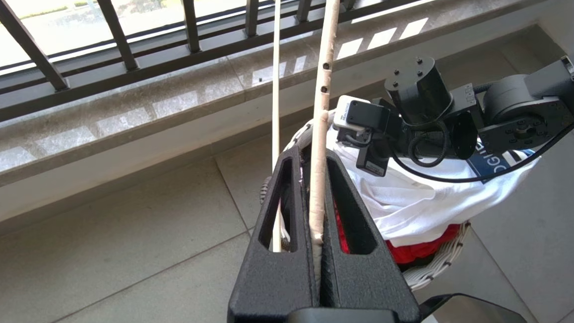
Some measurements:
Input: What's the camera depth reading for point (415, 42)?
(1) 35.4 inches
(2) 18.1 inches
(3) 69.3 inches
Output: 1
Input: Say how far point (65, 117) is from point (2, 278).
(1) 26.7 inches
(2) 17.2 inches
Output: 2
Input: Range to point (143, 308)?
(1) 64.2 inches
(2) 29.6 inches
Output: 2
